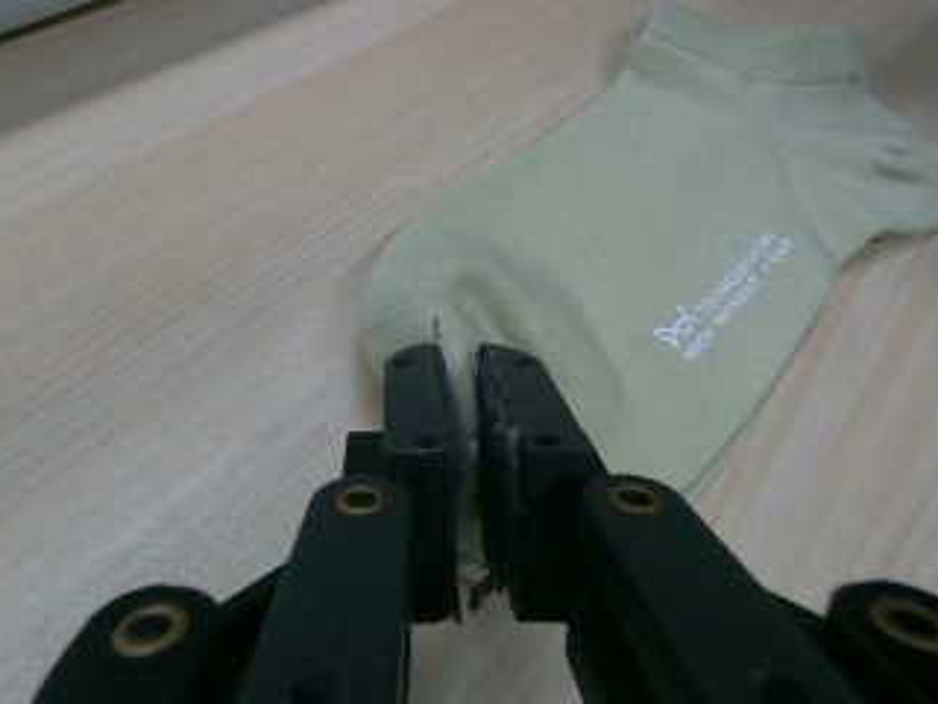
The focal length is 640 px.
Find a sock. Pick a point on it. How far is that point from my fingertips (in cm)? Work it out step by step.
Where the fingertips would meet: at (461, 394), depth: about 11.4 cm
Sock: at (634, 256), depth: about 14.8 cm
Ahead = object depth - fingertip depth = 14.8 - 11.4 = 3.4 cm
Right of the fingertips: about 4.3 cm
Down from the fingertips: about -3.0 cm
Straight-line distance = sqrt(ahead^2 + right^2 + down^2) = sqrt(3.4^2 + 4.3^2 + (-3.0)^2) = 6.2 cm
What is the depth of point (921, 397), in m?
0.146
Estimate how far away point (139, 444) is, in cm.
11.4
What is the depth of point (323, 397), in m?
0.124
